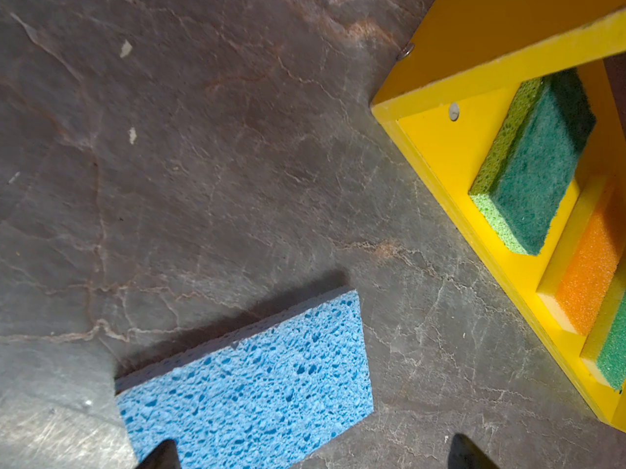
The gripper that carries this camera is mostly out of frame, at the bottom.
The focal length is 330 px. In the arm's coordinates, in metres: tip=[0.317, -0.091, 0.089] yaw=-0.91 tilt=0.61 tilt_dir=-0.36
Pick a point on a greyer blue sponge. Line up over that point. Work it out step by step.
Greyer blue sponge: at (254, 398)
Going straight down, the gripper lands at: (234, 363)
Gap right in the picture ≈ 0.009 m
Gap up in the picture ≈ -0.018 m
Picture right, in the arm's axes = (cos(yaw), sin(yaw)) = (cos(-0.91), sin(-0.91)) = (0.614, -0.790)
Picture up, in the arm's axes = (-sin(yaw), cos(yaw)) = (0.790, 0.614)
Move = gap right · picture right + gap up · picture up = 0.009 · (0.614, -0.790) + (-0.018) · (0.790, 0.614) = (-0.009, -0.018) m
Goal = tip + move = (0.317, -0.091) + (-0.009, -0.018) = (0.308, -0.109) m
Length of the move = √((-0.009)² + (-0.018)²) = 0.02012 m
Lined up before moving (within 0.02 m)? 0.02012 ≥ 0.02, so no
